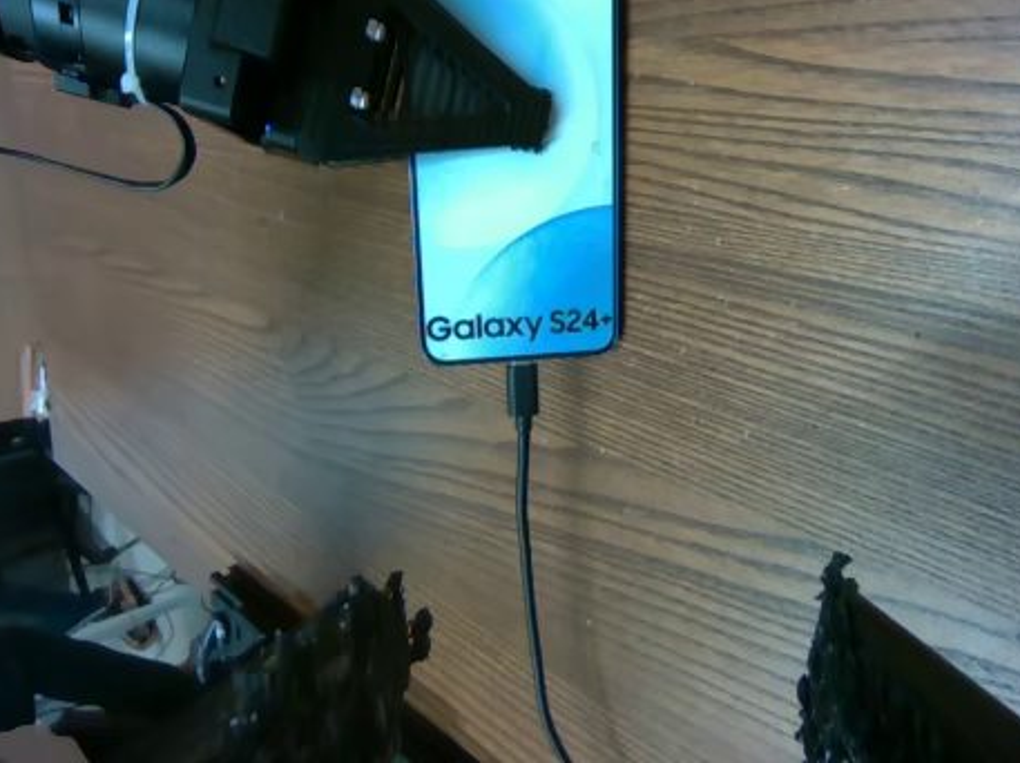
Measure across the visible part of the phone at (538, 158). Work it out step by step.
Real size ≈ 8.3 cm
Opposite edges: (413, 162), (619, 157)
Size in pixels = √((619 − 413)² + (162 − 157)²) = 206 px
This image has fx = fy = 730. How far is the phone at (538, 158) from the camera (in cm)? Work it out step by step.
Depth = focal length × real size ÷ size in pixels = 730 × 8.3 ÷ 206 = 29.4 cm
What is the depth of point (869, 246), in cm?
22.9
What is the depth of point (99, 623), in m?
2.586
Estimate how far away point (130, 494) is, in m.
0.654
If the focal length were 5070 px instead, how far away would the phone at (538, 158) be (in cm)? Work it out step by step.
Depth = focal length × real size ÷ size in pixels = 5070 × 8.3 ÷ 206 = 204.3 cm
